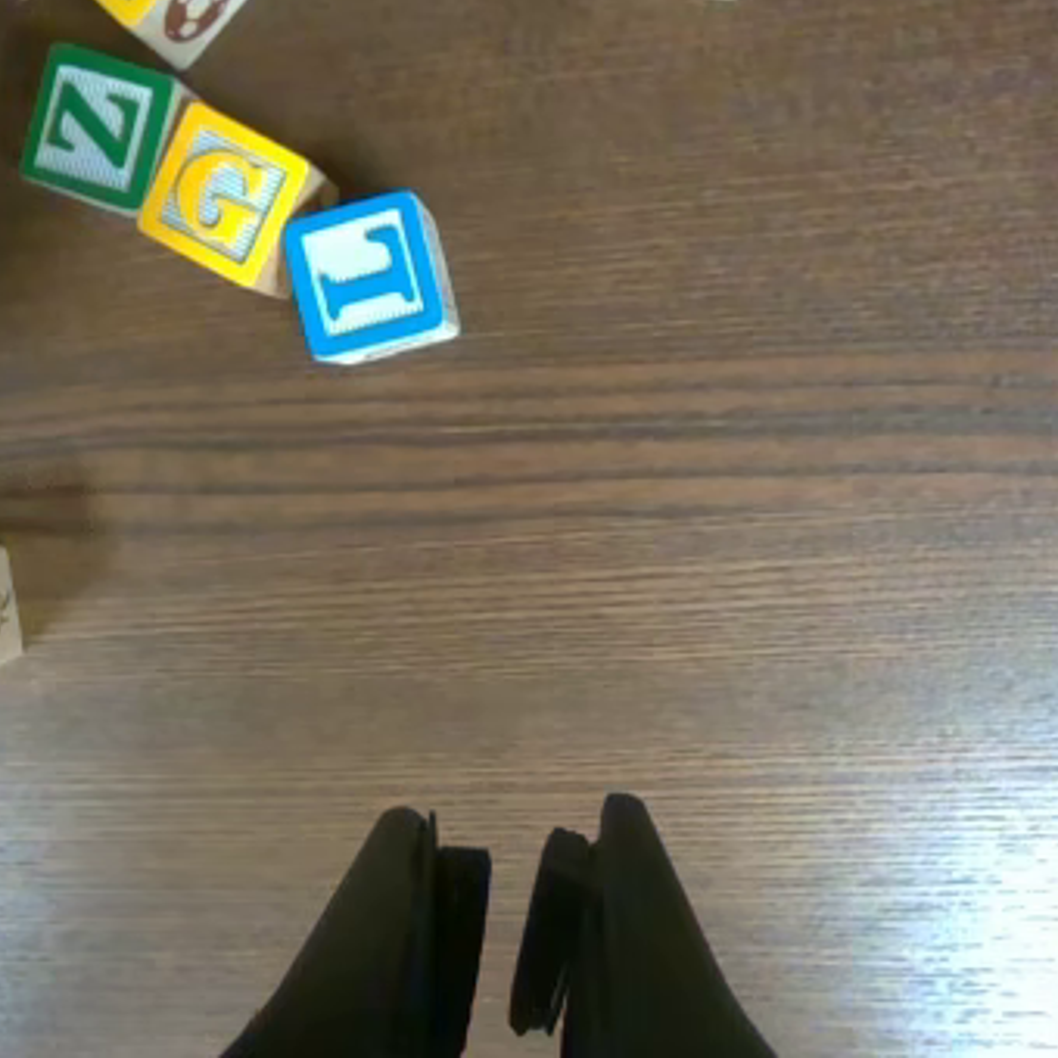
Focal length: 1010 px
the on-screen vertical direction for getting the green-and-white-faced small wooden cube at x=113, y=104 to the blue-faced cube at x=368, y=269 is down
Left/right direction to push the green-and-white-faced small wooden cube at x=113, y=104 to the blue-faced cube at x=368, y=269: right.
